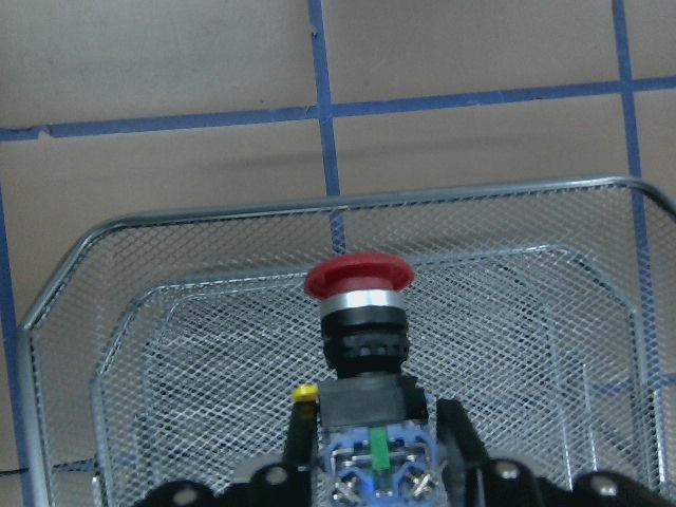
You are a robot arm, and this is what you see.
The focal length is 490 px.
Q: What is the longest measurement of the red-capped button in mm? Tell me briefly.
A: Looks like 37 mm.
Q: how wide the red-capped button is in mm? Tell me briefly.
A: 12 mm wide.
Q: Looking at this photo, what's the depth of the red-capped button in mm? Answer in a sentence.
A: It's 163 mm away.
